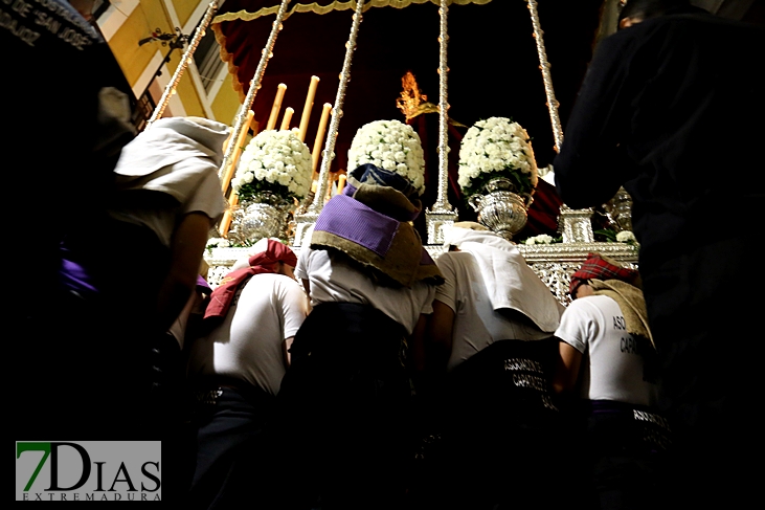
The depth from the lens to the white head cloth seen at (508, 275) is 299.5 cm.
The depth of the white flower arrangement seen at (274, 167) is 400.1 cm.
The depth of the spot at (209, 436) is 266.7 cm.
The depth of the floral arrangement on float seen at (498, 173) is 393.6 cm.
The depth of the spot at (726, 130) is 218.3 cm.
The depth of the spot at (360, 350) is 264.6 cm.
